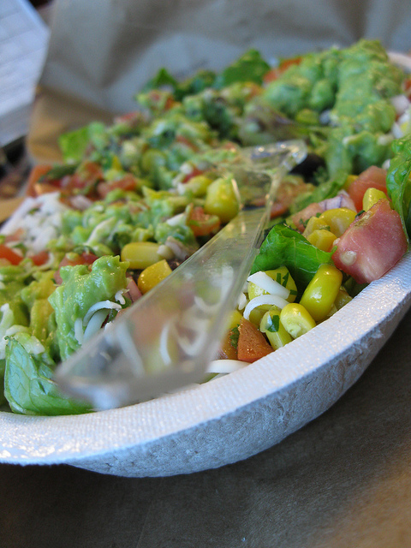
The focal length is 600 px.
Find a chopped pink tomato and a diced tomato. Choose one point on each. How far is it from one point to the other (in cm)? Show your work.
Chopped pink tomato: at (251, 342), depth ~ 13.3 cm
Diced tomato: at (371, 244), depth ~ 13.3 cm
Difference in the image plane ~ 3.5 cm
Depth difference = 13.3 - 13.3 = 0.0 cm
Total distance = sqrt(difference in the image plane**2 + depth difference**2) = sqrt(3.5**2 + 0.0**2) = 3.5 cm
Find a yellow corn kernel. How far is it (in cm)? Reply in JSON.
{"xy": [322, 291], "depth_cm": 13.3}
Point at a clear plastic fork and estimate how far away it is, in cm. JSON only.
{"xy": [183, 302], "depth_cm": 12.6}
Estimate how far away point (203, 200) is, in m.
0.185
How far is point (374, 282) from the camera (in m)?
0.133
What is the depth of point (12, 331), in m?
0.148
